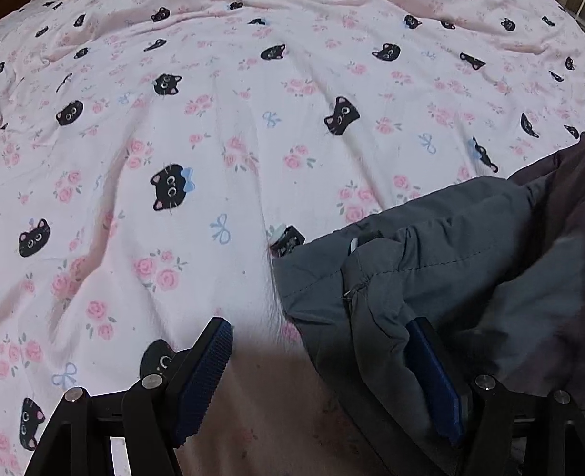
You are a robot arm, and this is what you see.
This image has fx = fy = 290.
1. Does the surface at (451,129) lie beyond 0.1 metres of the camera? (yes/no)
Yes
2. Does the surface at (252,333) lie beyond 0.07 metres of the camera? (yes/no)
Yes
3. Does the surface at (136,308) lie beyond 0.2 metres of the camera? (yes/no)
No
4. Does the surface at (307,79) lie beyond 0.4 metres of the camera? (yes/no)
No
